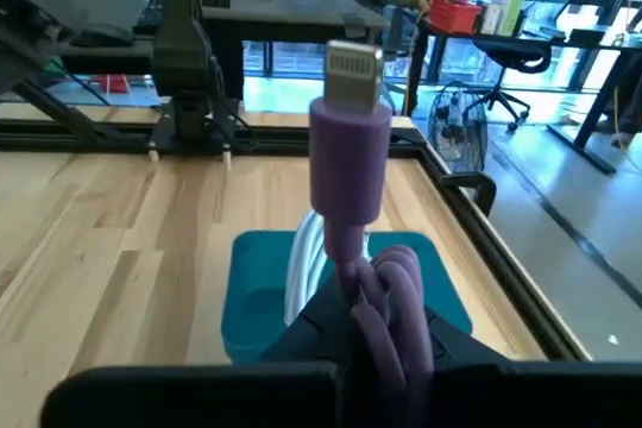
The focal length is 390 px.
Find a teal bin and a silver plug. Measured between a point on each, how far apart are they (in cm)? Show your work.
Teal bin: pixel (253, 326), depth ~ 34.8 cm
Silver plug: pixel (346, 52), depth ~ 7.1 cm
Difference across the image ~ 14.7 cm
Depth difference = 34.8 - 7.1 = 27.7 cm
Straight-line distance = sqrt(difference across the image**2 + depth difference**2) = sqrt(14.7**2 + 27.7**2) = 31.4 cm
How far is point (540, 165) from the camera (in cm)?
275.7
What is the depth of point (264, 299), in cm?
37.3
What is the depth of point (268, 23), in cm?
88.5
